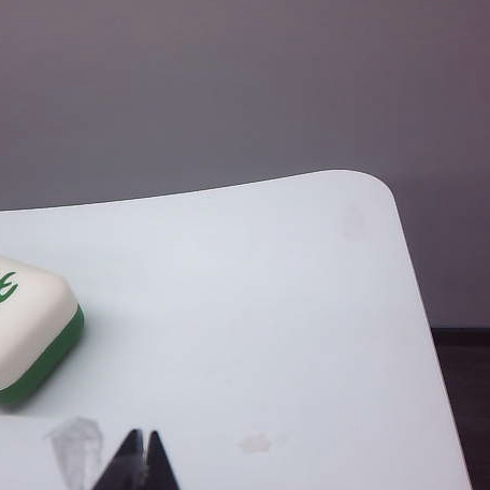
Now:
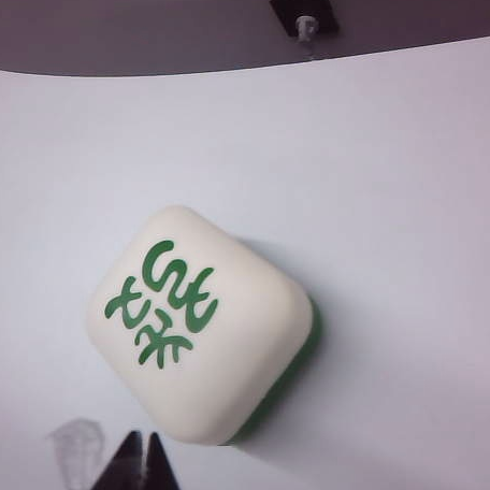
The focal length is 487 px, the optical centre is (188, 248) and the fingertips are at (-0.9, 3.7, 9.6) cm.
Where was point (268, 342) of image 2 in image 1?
[49, 304]
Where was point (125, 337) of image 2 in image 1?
out of view
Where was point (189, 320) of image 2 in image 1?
out of view
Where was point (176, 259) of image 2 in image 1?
out of view
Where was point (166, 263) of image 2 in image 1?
out of view
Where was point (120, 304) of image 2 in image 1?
out of view
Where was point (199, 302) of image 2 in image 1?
[4, 287]
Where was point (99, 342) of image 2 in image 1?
out of view
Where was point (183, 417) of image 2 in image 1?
out of view
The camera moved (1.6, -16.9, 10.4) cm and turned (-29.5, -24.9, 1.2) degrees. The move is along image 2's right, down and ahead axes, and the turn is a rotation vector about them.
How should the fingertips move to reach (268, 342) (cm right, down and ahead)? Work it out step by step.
Same point in image 1: (49, 304)
Lens distortion: small
Without the rotation = (49, 304) rotated by (29.5, 24.9, -1.2) degrees = (266, 40)
Disparity in y = 40 - 342 = -302 px
Pixels from centre = 40 - 248 = -208 px
Depth = (focal length * move down - pixels from centre * move ahead) / disparity = (487 * (-16.9) - (-208) * 10.4) / (-302) = (-8230.3 - (-2163.2)) / (-302) = -6067.1 / (-302) = 20.1 cm
Right of the camera = (x - centre x) * depth / focal length = (268 - 188) * 20.1 / 487 = 3.3 cm
Down from the camera = (y - centre y) * depth / focal length = (342 - 248) * 20.1 / 487 = 3.9 cm
Offset = (right, down, depth) - fingertips = (3.3, 3.9, 20.1) - (-0.9, 3.7, 9.6) = (4.2, 0.2, 10.5) cm
Between the fingers? no
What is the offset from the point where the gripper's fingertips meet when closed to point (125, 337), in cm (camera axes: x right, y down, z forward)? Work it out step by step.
Same point in image 1: out of view, so can't triangulate
Estimated depth ~ 22.9 cm
Right of the camera = (x - centre x) * depth / focal length = (125 - 188) * 22.9 / 487 = -3.0 cm
Down from the camera = (y - centre y) * depth / focal length = (337 - 248) * 22.9 / 487 = 4.2 cm
Offset = (right, down, depth) - fingertips = (-3.0, 4.2, 22.9) - (-0.9, 3.7, 9.6) = (-2.1, 0.5, 13.3) cm
Between the fingers? no
